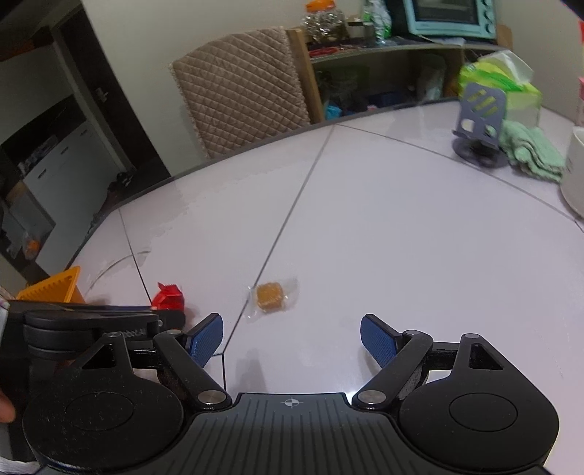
**Question:** Say the depth of point (222, 353). I need it in meters. No need to be exact. Leave out the unit.
**Answer:** 0.21

**Question:** Relative to point (245, 220), how far back does point (296, 52) sit, in meters? No need to be exact. Leave out the unit.
**Answer:** 0.39

**Question:** Let me know the depth of point (163, 215). I need it in meters. No need to be exact. Leave out the unit.
**Answer:** 0.39

